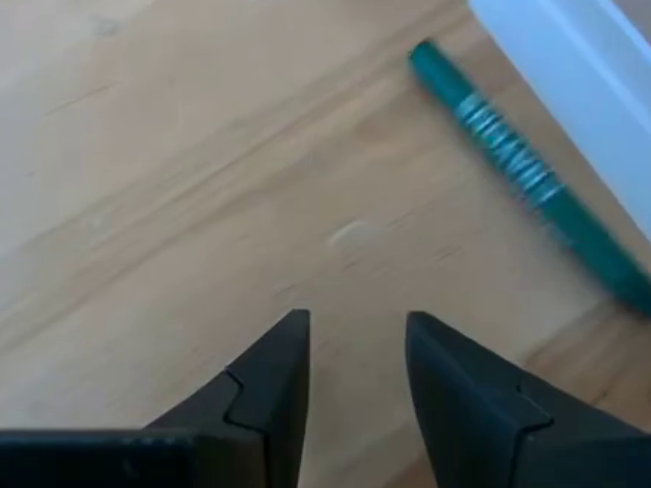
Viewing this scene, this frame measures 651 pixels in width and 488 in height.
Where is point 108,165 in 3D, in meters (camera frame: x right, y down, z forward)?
(-0.058, -0.021, 0.128)

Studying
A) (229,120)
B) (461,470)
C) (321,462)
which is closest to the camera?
(461,470)

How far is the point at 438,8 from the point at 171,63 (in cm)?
7.6

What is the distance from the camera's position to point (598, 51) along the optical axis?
0.119m

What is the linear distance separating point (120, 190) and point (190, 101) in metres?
0.031

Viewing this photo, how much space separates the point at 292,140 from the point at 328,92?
17mm

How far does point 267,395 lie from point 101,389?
0.069 meters

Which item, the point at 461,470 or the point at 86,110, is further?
the point at 86,110

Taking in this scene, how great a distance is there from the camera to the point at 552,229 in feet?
0.387

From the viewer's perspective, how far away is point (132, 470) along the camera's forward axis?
34 mm

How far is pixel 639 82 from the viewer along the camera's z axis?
0.117m

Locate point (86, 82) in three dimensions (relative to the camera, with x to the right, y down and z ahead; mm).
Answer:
(-67, -45, 135)

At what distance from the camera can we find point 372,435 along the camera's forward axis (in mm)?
109

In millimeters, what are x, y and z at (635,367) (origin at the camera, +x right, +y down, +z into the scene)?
(72, 28, 110)

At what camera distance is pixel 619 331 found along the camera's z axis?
0.368 ft

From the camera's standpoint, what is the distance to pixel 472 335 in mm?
114

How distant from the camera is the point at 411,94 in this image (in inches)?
5.08

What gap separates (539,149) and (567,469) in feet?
0.306

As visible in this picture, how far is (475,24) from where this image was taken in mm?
133

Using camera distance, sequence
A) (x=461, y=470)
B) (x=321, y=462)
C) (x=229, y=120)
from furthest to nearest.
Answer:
1. (x=229, y=120)
2. (x=321, y=462)
3. (x=461, y=470)

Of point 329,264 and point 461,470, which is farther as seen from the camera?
point 329,264

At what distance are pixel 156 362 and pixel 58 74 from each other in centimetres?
8.7
